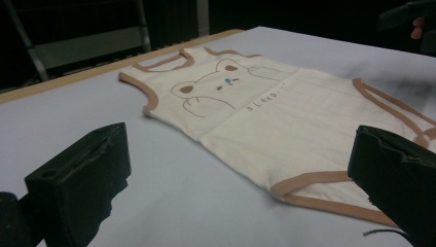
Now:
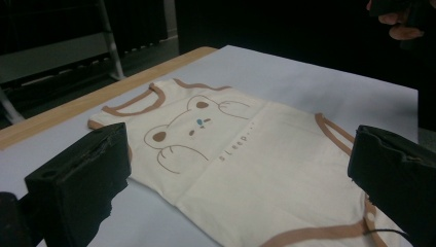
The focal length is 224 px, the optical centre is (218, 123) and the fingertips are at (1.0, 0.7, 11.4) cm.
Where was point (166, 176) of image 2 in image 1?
[190, 118]
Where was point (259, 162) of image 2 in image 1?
[290, 114]
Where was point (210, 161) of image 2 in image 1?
[237, 109]
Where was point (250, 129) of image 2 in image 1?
[280, 88]
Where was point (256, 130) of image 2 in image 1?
[287, 89]
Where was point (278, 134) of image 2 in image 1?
[310, 93]
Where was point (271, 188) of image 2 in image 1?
[303, 135]
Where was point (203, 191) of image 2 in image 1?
[228, 132]
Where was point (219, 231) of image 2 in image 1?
[244, 164]
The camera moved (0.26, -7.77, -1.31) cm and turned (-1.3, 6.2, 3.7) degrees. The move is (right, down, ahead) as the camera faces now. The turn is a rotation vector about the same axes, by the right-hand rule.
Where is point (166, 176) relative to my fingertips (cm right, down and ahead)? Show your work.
Match in image 1: (190, 118)
Lens distortion: small
Corrected for the turn = (190, 118) rotated by (1.3, -6.2, -3.7) degrees = (164, 115)
Shift in y = 115 - 176 = -61 px
Pixels from centre = 115 - 123 = -8 px
Depth = (focal length · move down - pixels from centre · move ahead) / shift = (224 · (-7.77) - (-8) · (-1.31)) / (-61) = (-1740.48 - 10.48) / (-61) = -1750.96 / (-61) = 28.7 cm
Right of the camera = (x - centre x) · depth / focal length = (166 - 218) · 28.7 / 224 = -6.7 cm
Down from the camera = (y - centre y) · depth / focal length = (176 - 123) · 28.7 / 224 = 6.8 cm
Offset = (right, down, depth) - fingertips = (-6.7, 6.8, 28.7) - (1.0, 0.7, 11.4) = (-7.7, 6.1, 17.3) cm
Between the fingers? no
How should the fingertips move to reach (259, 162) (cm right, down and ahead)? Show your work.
Match in image 1: (290, 114)
Lens distortion: small
Corrected for the turn = (290, 114) rotated by (1.3, -6.2, -3.7) degrees = (263, 105)
Shift in y = 105 - 162 = -57 px
Pixels from centre = 105 - 123 = -18 px
Depth = (focal length · move down - pixels from centre · move ahead) / shift = (224 · (-7.77) - (-18) · (-1.31)) / (-57) = (-1740.48 - 23.58) / (-57) = -1764.06 / (-57) = 30.9 cm
Right of the camera = (x - centre x) · depth / focal length = (259 - 218) · 30.9 / 224 = 5.7 cm
Down from the camera = (y - centre y) · depth / focal length = (162 - 123) · 30.9 / 224 = 5.4 cm
Offset = (right, down, depth) - fingertips = (5.7, 5.4, 30.9) - (1.0, 0.7, 11.4) = (4.7, 4.7, 19.5) cm
Between the fingers? no
